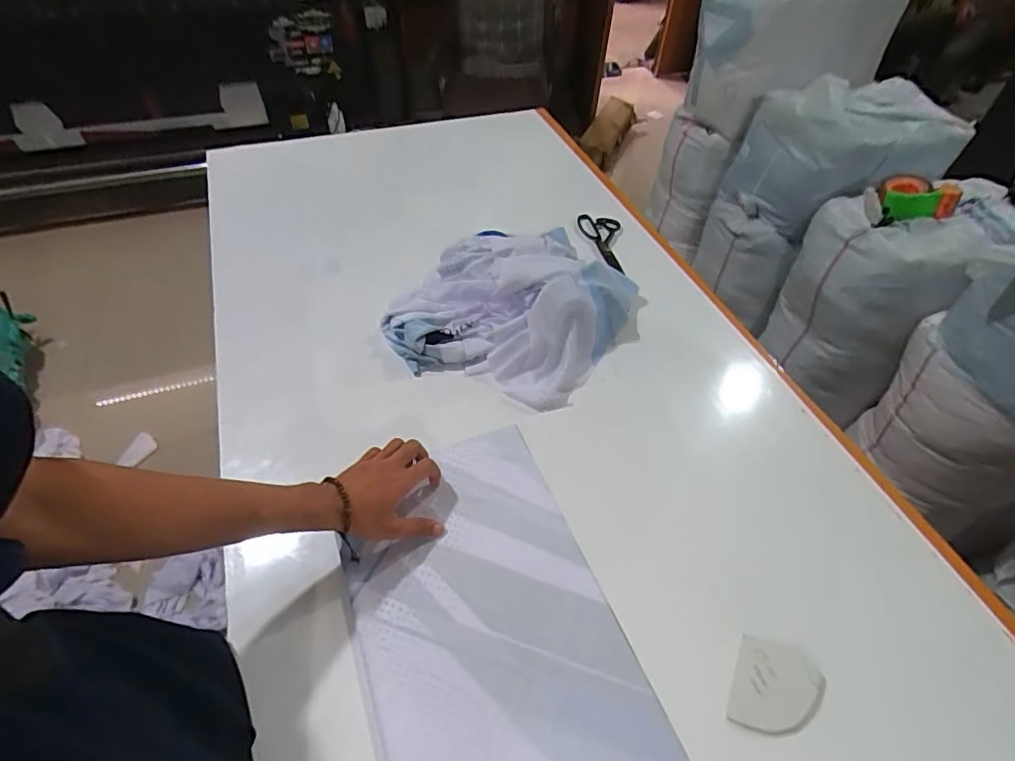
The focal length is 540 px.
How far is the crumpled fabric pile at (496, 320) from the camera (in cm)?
82.2
